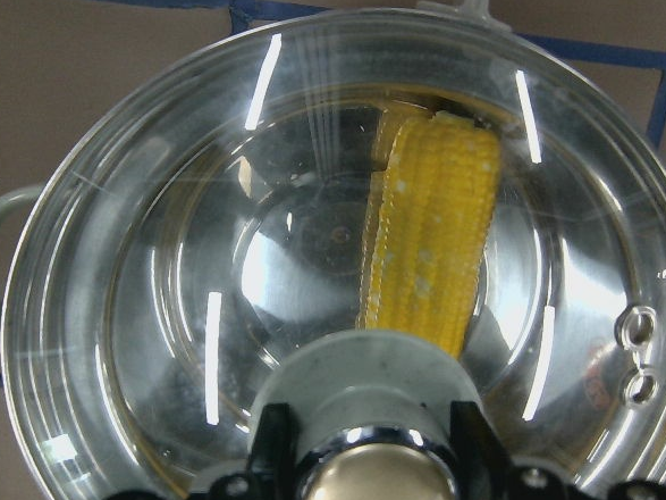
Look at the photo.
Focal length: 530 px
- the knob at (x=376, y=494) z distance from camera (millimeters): 120
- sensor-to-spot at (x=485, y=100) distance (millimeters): 191
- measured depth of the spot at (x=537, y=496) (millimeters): 106
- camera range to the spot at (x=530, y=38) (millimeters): 287
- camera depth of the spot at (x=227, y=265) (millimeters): 269
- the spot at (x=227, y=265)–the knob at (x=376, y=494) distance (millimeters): 168
